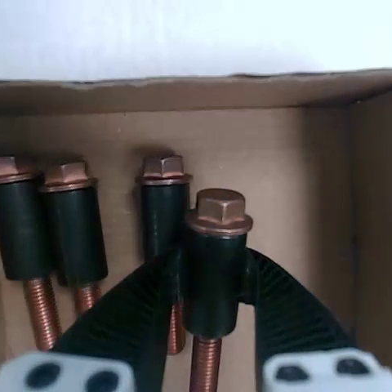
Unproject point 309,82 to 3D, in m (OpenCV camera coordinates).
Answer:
(0.030, -0.030, 0.096)

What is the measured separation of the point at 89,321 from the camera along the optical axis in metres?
0.093

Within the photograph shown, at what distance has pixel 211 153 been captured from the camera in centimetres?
14.0

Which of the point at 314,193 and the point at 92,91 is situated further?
the point at 314,193

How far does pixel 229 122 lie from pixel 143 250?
2.34 inches

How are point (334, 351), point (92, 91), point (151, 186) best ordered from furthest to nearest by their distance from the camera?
1. point (151, 186)
2. point (92, 91)
3. point (334, 351)

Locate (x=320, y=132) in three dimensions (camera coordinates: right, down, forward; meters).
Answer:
(0.047, -0.024, 0.136)

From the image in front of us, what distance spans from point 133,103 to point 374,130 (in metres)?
0.080

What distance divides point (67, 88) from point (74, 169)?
0.040 m

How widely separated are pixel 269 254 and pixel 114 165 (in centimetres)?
6.9

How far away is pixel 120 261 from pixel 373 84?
0.355ft

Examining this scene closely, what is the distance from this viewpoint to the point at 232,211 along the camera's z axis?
11.3 centimetres

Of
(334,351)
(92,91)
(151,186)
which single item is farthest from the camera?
(151,186)

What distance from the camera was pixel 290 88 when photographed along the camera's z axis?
10.5 centimetres

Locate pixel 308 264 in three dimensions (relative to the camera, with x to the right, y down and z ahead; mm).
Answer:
(44, 27, 142)

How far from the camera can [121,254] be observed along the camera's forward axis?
0.147 metres

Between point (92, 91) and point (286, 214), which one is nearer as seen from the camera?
point (92, 91)

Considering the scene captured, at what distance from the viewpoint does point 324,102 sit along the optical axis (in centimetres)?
12.6

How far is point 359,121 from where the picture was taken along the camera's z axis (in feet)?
0.414

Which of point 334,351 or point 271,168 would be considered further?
point 271,168

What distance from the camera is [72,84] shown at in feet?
0.320

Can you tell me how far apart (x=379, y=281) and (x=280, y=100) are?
70 mm

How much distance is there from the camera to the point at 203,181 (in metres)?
0.141
